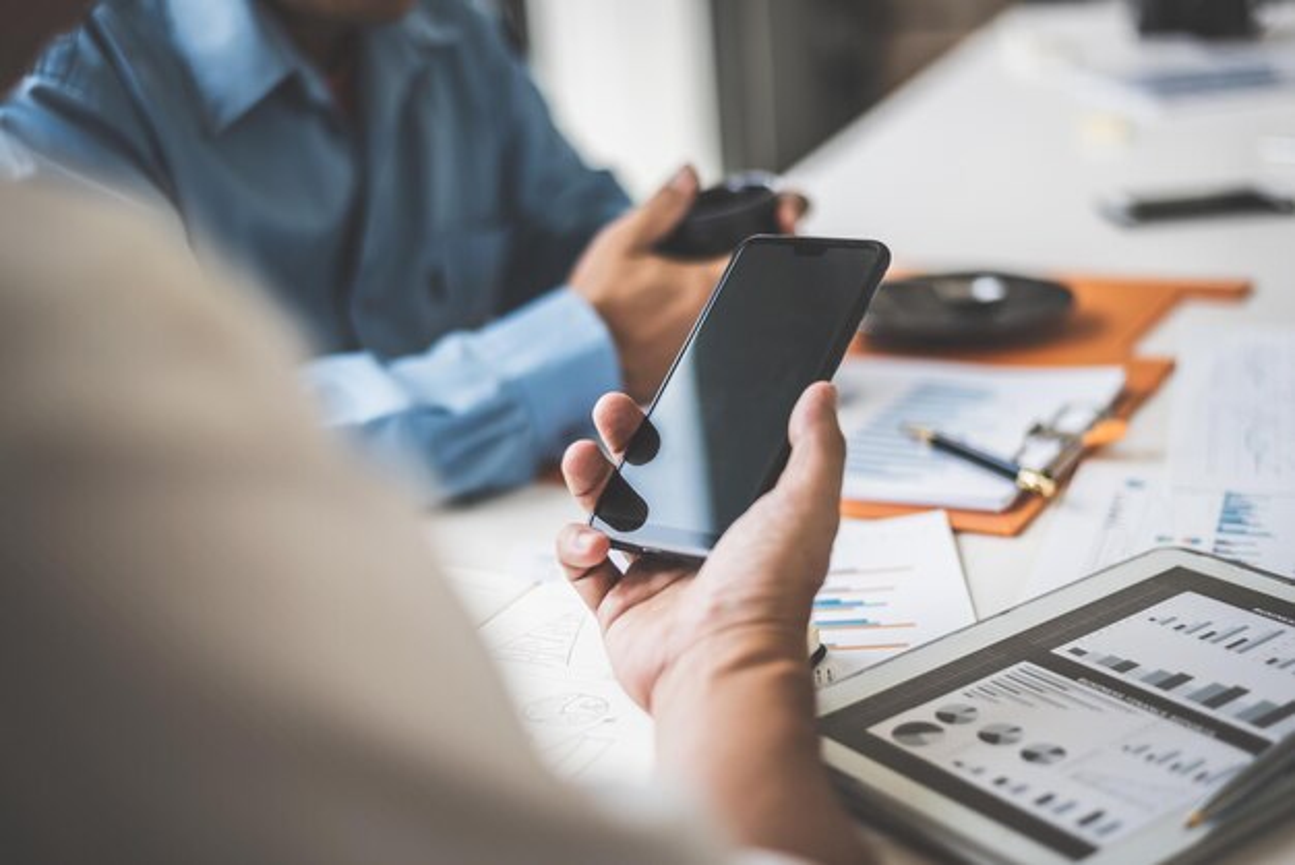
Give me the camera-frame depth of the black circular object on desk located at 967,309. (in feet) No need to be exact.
Approx. 5 feet.

